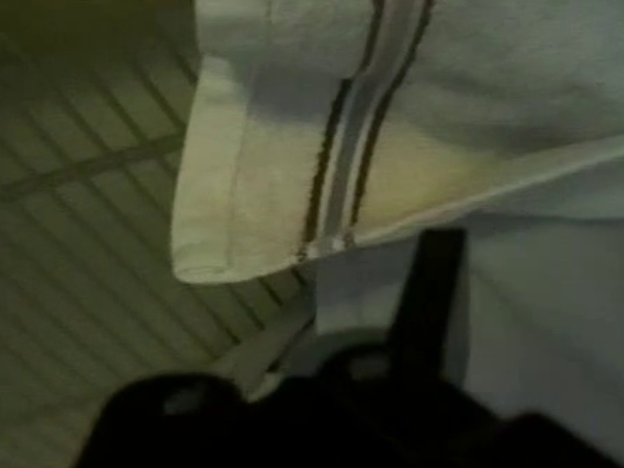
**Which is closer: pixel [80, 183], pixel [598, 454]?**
Pixel [598, 454]

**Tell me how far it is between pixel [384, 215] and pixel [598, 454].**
Around 257 millimeters

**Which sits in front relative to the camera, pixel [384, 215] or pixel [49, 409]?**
Pixel [384, 215]

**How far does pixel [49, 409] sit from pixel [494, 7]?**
Around 317 millimeters

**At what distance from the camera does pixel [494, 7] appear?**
Around 266 millimeters

